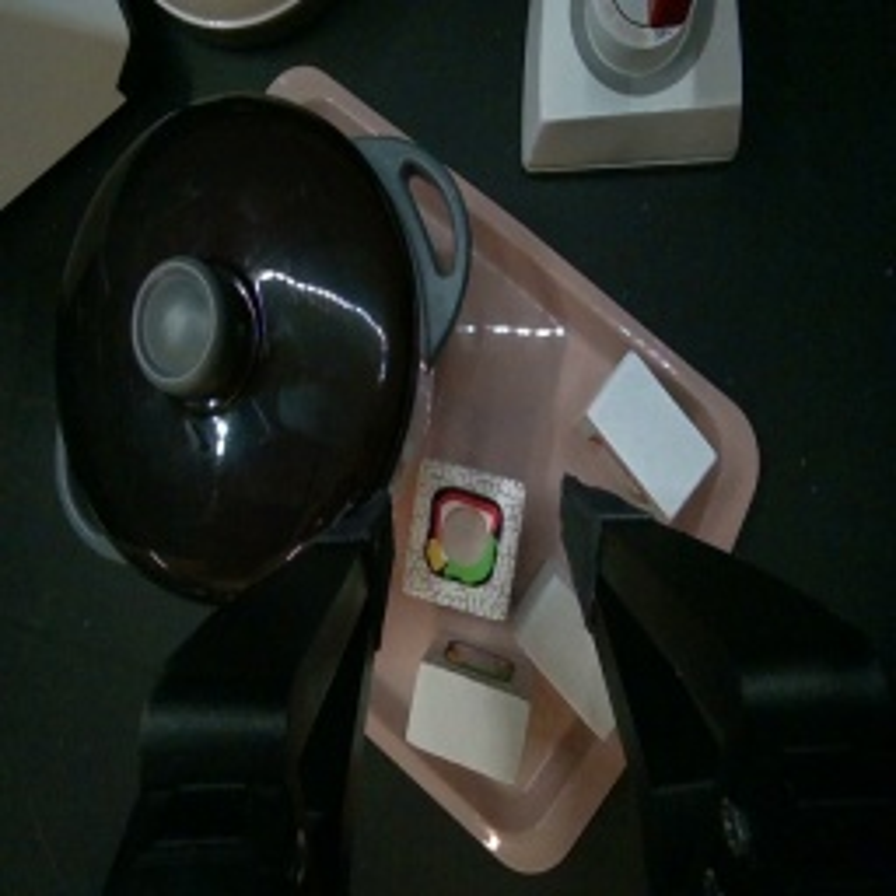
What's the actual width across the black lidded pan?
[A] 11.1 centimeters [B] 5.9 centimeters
[A]
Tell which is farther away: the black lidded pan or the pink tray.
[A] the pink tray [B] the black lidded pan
[A]
